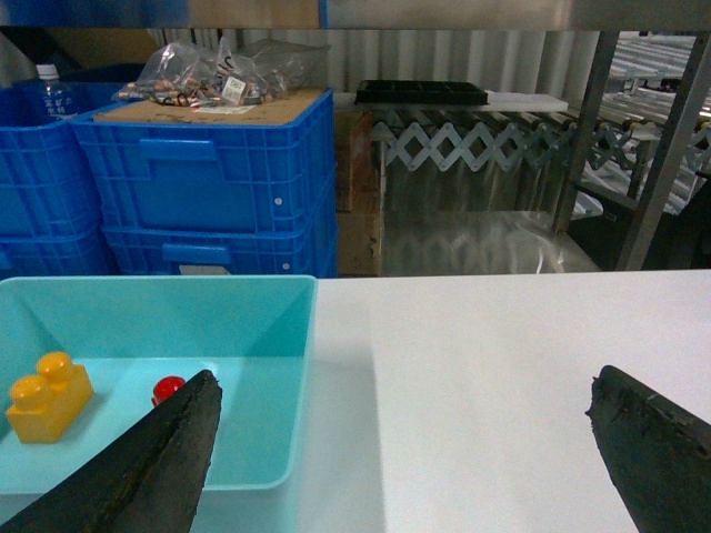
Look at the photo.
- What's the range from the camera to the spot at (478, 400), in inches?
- The camera is 18.1 inches from the spot at (478, 400).
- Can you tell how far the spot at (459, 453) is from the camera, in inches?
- About 15.8 inches.
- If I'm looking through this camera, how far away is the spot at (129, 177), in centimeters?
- Its depth is about 64.4 centimeters.
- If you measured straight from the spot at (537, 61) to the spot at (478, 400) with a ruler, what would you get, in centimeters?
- Around 204.4 centimeters, point to point.
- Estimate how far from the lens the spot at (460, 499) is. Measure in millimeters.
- Depth: 364 millimeters.
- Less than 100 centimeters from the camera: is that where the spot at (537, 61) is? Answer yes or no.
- No
